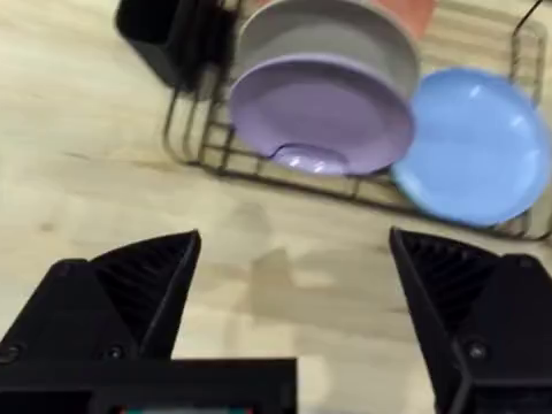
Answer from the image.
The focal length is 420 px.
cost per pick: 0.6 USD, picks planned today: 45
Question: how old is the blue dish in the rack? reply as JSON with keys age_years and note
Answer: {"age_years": null, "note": "can't tell the age from a photo"}

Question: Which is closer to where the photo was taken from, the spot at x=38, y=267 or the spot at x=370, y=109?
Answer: The spot at x=370, y=109.

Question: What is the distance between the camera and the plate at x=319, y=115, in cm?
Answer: 39.3 centimetres.

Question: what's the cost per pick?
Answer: 0.6 USD

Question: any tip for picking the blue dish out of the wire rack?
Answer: Grip it by the rim and lift it slowly so it doesn't catch on the wires.

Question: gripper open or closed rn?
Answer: open

